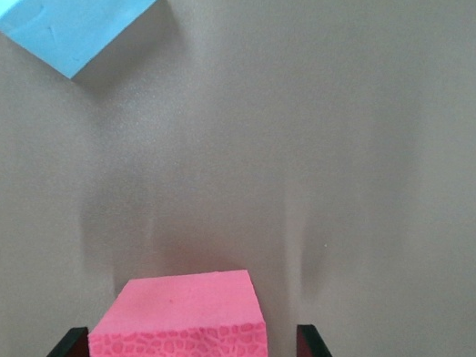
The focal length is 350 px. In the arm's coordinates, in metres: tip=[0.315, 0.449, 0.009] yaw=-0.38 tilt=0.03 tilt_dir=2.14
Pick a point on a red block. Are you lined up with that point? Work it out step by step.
Red block: pixel (183, 352)
Spot straight below the gripper: (193, 332)
Offset right in the image ≈ 0.001 m
Offset up in the image ≈ 0.017 m (as if seen from straight overhead; perspective puts the point's pixel below the landing spot)
Image right, in the arm's axes = (cos(yaw), sin(yaw)) = (cos(-0.38), sin(-0.38)) = (0.929, -0.371)
Image up, in the arm's axes = (-sin(yaw), cos(yaw)) = (0.371, 0.929)
Move = offset right × image right + offset up × image up = 0.001 × (0.929, -0.371) + 0.017 × (0.371, 0.929) = (0.007, 0.015) m
New position = tip + move = (0.315, 0.449) + (0.007, 0.015) = (0.322, 0.464) m
Distance to move = √(0.007² + 0.015²) = 0.017 m
Lined up (within 0.02 m)? 0.017 < 0.02, so yes
